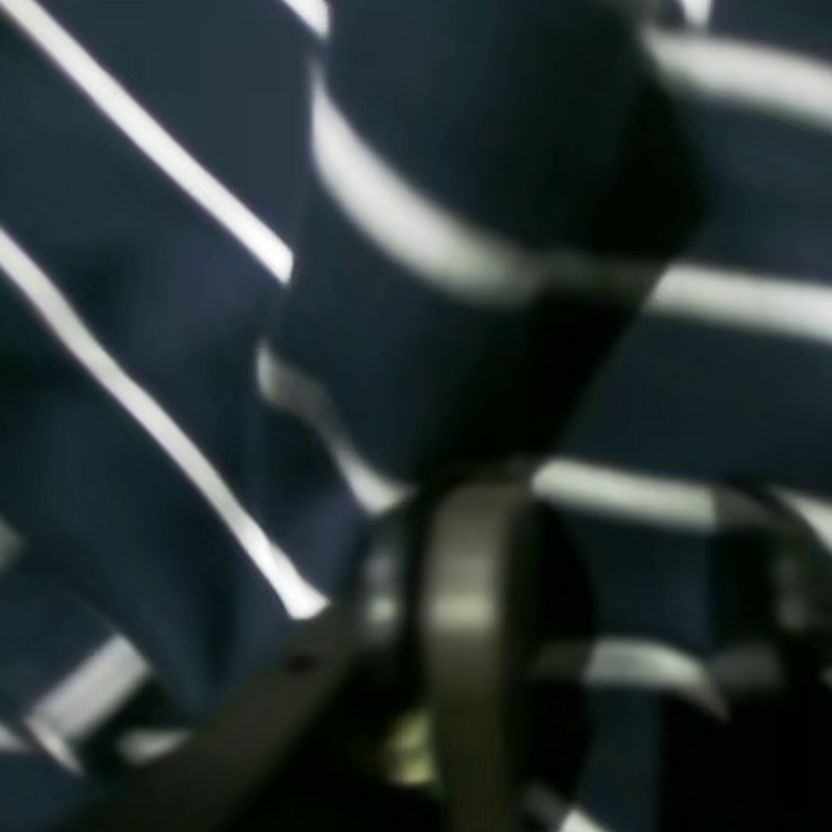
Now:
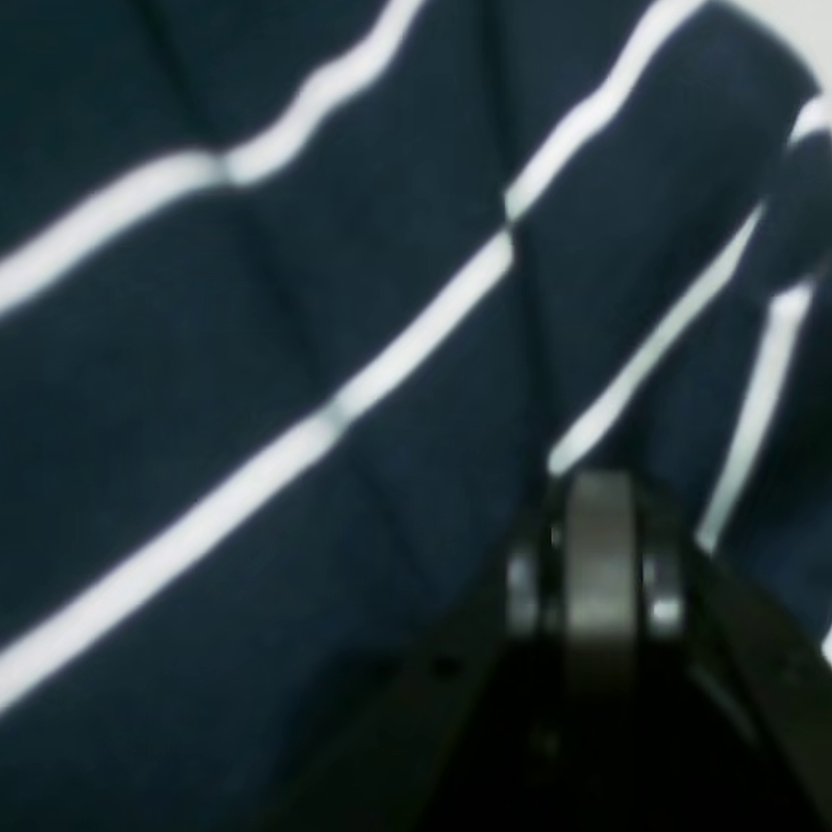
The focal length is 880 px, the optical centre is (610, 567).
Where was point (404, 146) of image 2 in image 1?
out of view
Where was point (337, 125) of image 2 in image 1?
out of view
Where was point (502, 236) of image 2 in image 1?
out of view
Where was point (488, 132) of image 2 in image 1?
out of view
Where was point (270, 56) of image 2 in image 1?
out of view
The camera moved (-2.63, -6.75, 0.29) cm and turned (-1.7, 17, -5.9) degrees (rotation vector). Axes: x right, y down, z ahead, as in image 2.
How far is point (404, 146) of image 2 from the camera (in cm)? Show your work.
Same point in image 1: out of view, so can't triangulate
Depth ≈ 13.3 cm
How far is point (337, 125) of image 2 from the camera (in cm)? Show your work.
Same point in image 1: out of view, so can't triangulate
Depth ≈ 13.2 cm
